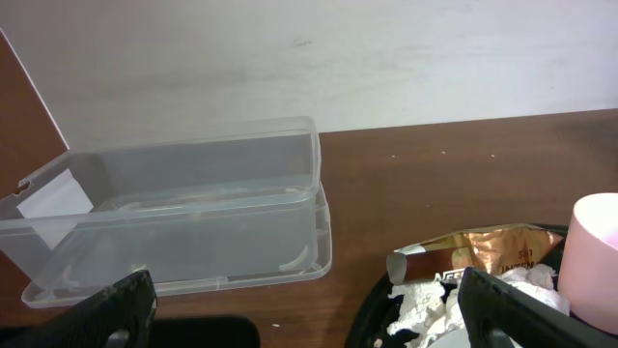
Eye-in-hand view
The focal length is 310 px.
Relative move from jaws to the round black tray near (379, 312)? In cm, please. right 5.7 centimetres, down 14.2 centimetres, forward 11.0 centimetres
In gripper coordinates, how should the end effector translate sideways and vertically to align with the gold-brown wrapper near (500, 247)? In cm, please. right 16.1 centimetres, down 9.9 centimetres
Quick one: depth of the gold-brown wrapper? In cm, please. 26.3 centimetres
